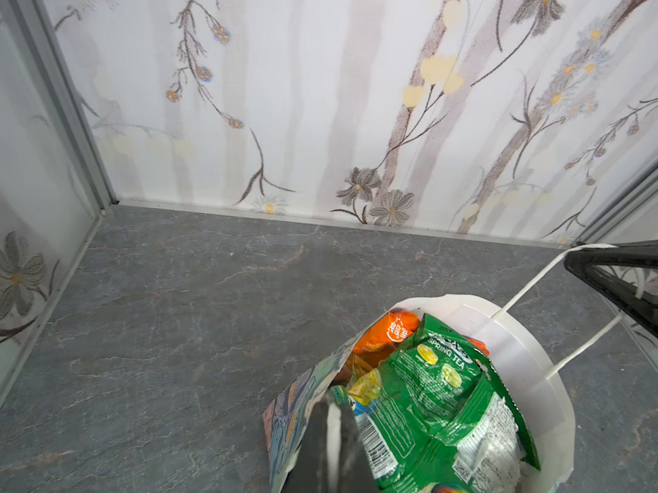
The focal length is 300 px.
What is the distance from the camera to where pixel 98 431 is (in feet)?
1.172

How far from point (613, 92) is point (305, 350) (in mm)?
731

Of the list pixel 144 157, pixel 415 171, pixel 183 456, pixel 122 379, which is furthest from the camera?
pixel 415 171

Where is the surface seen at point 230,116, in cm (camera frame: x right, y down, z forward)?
(-16.9, -21.1, 51.7)

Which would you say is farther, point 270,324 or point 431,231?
point 431,231

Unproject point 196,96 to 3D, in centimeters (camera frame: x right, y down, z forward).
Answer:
(-21.5, -22.9, 48.7)

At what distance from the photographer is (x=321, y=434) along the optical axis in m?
0.077

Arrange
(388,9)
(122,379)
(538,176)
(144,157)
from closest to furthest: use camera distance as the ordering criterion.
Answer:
(122,379)
(388,9)
(144,157)
(538,176)

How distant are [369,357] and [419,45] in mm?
455

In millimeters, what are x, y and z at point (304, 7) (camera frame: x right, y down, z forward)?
(-35, -317, 421)

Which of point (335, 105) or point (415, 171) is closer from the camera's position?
point (335, 105)

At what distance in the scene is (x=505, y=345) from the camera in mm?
287

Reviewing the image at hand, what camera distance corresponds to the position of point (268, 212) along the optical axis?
0.668 metres

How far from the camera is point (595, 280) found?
222 mm

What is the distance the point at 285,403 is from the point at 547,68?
0.654m

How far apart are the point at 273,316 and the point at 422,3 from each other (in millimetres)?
503

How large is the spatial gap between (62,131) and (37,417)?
37.8 centimetres

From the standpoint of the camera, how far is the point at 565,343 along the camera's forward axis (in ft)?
1.958

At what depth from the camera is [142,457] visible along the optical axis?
13.82 inches

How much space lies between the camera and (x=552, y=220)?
788 millimetres

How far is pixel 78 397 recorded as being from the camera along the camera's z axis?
1.225 ft

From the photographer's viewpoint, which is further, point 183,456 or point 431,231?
point 431,231

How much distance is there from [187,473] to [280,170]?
470 mm
